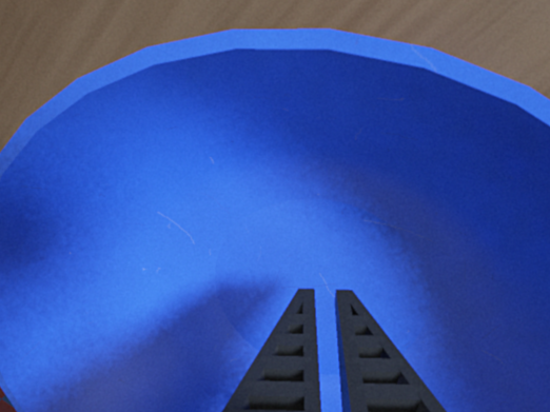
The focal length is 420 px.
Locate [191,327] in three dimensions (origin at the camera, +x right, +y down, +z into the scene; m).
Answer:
(-0.033, 0.049, 0.171)

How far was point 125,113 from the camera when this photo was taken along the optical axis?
0.098 metres

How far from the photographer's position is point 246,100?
0.102 meters

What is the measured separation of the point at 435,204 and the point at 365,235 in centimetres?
2.6

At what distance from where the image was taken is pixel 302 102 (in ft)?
0.332

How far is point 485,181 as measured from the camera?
0.104m

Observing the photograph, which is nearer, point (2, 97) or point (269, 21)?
point (269, 21)

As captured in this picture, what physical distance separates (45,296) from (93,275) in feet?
0.049

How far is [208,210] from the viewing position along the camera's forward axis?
0.147 m

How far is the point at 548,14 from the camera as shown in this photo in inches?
4.13

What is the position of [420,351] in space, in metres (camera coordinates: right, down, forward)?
(0.054, 0.054, 0.154)

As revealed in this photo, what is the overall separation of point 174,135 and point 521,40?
0.308 feet

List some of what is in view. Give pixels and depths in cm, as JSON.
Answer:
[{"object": "bowl", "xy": [283, 194], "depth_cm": 13.9}]

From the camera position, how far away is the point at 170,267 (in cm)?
15.8

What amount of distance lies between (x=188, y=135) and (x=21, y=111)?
0.077 m

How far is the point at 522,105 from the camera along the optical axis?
0.066 meters

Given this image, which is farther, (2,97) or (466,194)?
(2,97)
